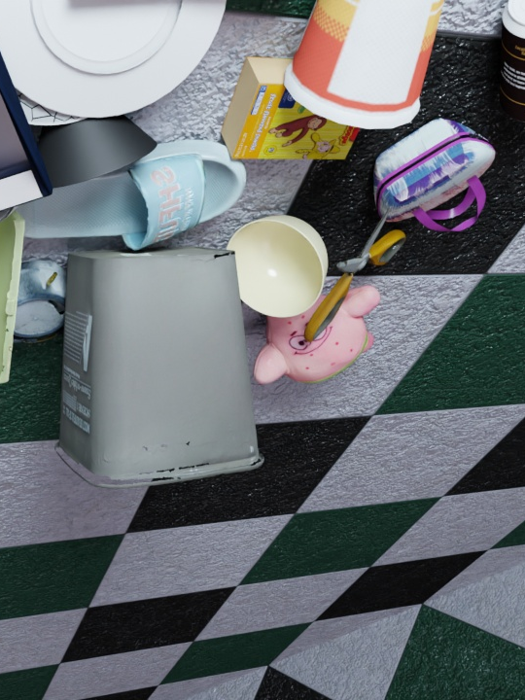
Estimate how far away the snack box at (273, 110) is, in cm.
87.1
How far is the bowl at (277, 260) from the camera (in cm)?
101.9
